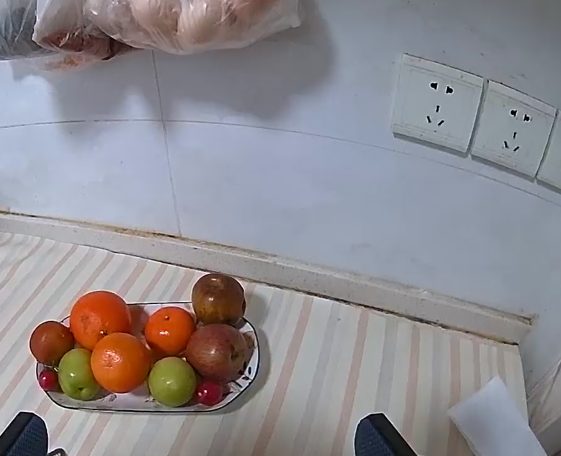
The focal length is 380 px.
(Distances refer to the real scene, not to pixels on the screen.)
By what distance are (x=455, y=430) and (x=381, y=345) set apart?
15.0 cm

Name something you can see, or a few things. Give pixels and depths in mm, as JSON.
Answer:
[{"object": "fruit plate", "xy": [252, 377], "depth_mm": 393}]

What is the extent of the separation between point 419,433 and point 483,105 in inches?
14.20

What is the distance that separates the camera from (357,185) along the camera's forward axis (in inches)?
17.42

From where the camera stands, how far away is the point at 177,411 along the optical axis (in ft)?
1.153

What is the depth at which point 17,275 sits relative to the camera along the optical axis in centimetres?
53.4

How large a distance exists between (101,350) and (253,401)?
17.9 cm

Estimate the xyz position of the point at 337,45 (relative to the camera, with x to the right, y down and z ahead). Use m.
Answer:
(0.064, -0.183, 0.353)

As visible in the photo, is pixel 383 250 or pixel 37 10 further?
pixel 383 250

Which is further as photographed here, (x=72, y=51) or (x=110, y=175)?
(x=110, y=175)

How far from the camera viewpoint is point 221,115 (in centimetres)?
42.8

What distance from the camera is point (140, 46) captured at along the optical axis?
32.5cm

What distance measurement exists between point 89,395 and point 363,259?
0.377m

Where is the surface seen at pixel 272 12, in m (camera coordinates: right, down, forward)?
(0.003, -0.183, 0.290)

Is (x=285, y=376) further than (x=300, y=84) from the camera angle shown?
Yes

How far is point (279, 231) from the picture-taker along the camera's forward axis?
0.510 m

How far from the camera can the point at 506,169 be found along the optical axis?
37.6 cm

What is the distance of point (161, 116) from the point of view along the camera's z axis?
44.2cm
